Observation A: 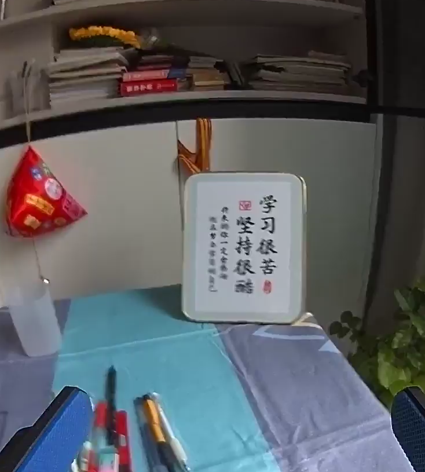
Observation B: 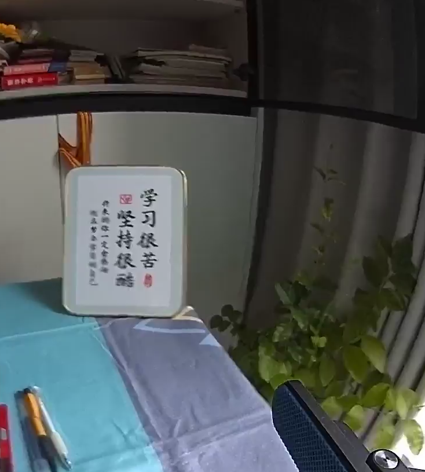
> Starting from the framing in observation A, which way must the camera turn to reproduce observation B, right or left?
right
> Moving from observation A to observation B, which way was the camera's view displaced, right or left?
right
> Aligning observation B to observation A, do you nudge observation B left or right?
right
